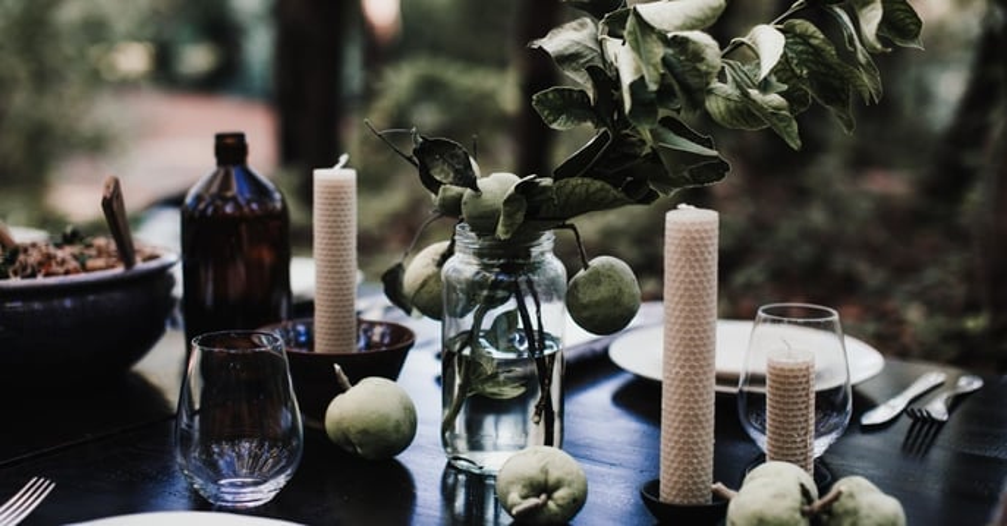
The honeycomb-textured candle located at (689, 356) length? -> I'd say 20.6 centimeters.
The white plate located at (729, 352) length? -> I'd say 25.6 centimeters.
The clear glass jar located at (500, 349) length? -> I'd say 17.3 centimeters.
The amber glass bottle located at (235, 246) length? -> I'd say 17.8 centimeters.
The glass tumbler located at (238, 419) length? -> I'd say 12.5 centimeters.
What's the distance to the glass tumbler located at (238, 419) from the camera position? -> It's roughly 121.0 centimeters from the lens.
